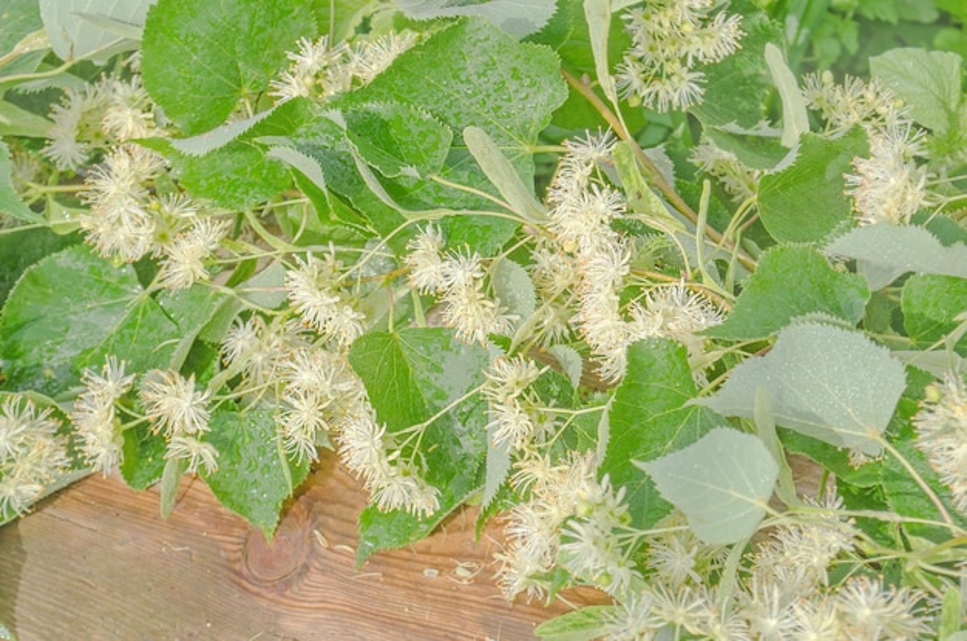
Distance of the large green leaf at (417, 399) from the lens? No need to be exact.
Answer:
approximately 49 cm
Tell me how far into the scene the thin stem at (651, 166) sits, measured from the camera. No need to be exact.
Answer:
approximately 48 cm
What distance is the knot in wood from the camera at? No need to be exact.
Answer:
approximately 52 cm
Give me the depth of the spot at pixel (286, 515). No need to be exact.
Answer:
approximately 53 cm
Give me the depth of the spot at pixel (371, 218). No need to be exact.
Answer:
approximately 48 cm
Is the spot at pixel (383, 390) less than 100 cm out from the lens? (yes/no)
Answer:
yes
